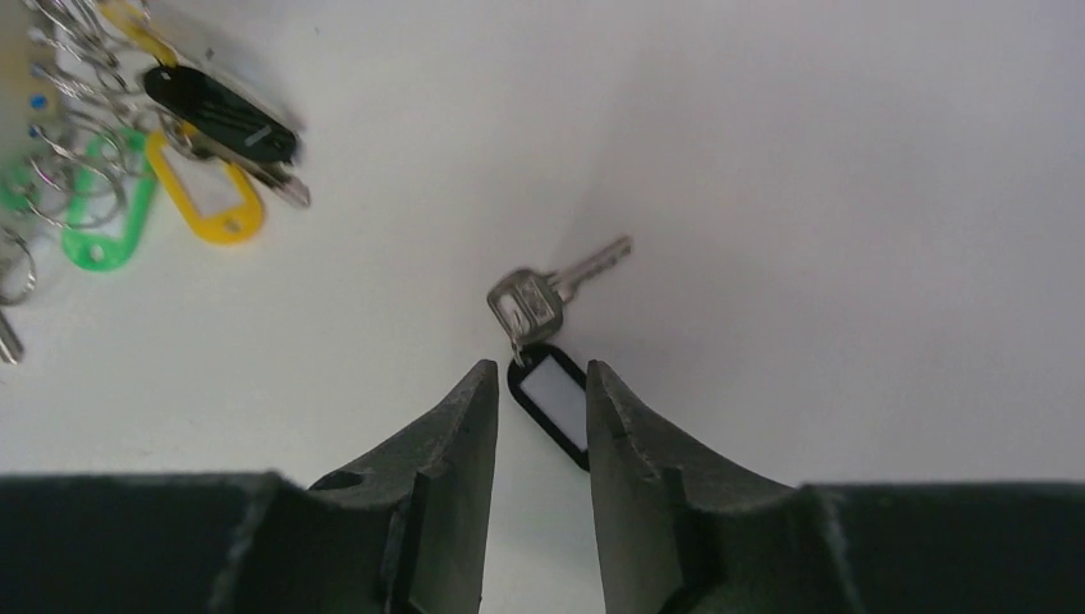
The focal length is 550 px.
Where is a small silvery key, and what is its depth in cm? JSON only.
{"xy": [529, 297], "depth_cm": 18.4}
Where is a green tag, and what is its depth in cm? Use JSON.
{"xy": [100, 252], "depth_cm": 18.1}
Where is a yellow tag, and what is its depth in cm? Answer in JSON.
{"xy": [232, 224], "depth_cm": 18.2}
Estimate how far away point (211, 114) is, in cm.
17.5
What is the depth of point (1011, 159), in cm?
20.1
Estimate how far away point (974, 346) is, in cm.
18.8
